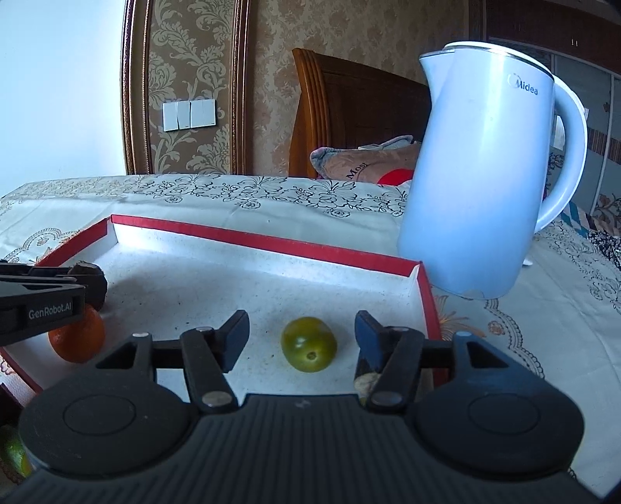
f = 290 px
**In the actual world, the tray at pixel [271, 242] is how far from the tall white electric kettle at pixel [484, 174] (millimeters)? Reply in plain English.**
Measured point to point, the tray at pixel [271, 242] and the tall white electric kettle at pixel [484, 174] are 192 mm apart.

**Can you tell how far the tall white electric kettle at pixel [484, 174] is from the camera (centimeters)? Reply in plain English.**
The distance between the lens and the tall white electric kettle at pixel [484, 174] is 20.3 cm.

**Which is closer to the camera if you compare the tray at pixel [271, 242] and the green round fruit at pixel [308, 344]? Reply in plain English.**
Comparing the tray at pixel [271, 242] and the green round fruit at pixel [308, 344], the smaller distance from the camera belongs to the green round fruit.

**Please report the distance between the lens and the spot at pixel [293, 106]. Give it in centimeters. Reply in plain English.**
The distance from the camera to the spot at pixel [293, 106] is 106.9 cm.

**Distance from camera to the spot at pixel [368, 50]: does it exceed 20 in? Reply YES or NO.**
YES

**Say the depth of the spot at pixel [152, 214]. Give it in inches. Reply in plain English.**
The spot at pixel [152, 214] is at a depth of 13.7 in.

